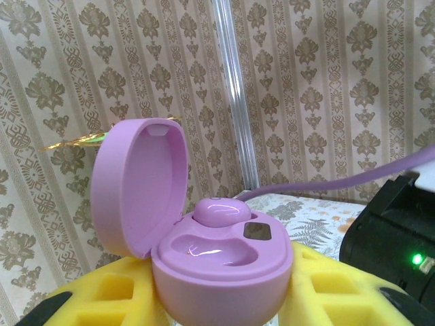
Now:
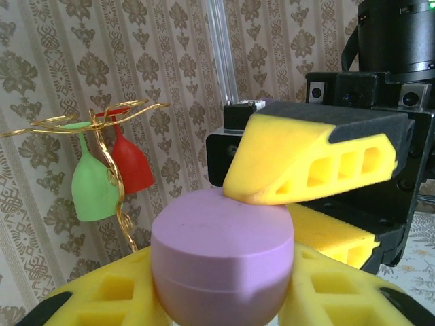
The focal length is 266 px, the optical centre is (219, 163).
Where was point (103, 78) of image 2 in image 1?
[121, 90]
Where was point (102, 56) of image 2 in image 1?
[120, 69]
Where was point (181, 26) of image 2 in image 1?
[191, 35]
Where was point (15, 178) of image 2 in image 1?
[48, 184]
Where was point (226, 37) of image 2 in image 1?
[234, 43]
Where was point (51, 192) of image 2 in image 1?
[79, 195]
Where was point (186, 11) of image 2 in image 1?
[195, 20]
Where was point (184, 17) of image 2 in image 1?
[193, 26]
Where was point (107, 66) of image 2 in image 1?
[124, 79]
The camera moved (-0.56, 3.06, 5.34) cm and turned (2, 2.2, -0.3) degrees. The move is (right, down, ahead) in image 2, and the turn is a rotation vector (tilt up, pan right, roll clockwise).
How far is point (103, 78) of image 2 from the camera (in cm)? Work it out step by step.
In image 1: (121, 90)
Lens distortion: small
Without the rotation = (121, 90) rotated by (-2, -2.2, 0.3) degrees = (111, 98)
Disparity in y = 98 - 78 = 20 px
Pixels from centre = 98 - 163 = -65 px
Depth = (focal length * move down - pixels from centre * move ahead) / disparity = (266 * 3.06 - (-65) * 5.34) / 20 = (813.96 - (-347.1)) / 20 = 1161.06 / 20 = 58.1 cm
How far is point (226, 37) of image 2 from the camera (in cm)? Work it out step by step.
In image 1: (234, 43)
Lens distortion: small
Without the rotation = (234, 43) rotated by (-2, -2.2, 0.3) degrees = (224, 54)
Disparity in y = 54 - 37 = 17 px
Pixels from centre = 54 - 163 = -109 px
Depth = (focal length * move down - pixels from centre * move ahead) / disparity = (266 * 3.06 - (-109) * 5.34) / 17 = (813.96 - (-582.06)) / 17 = 1396.02 / 17 = 82.1 cm
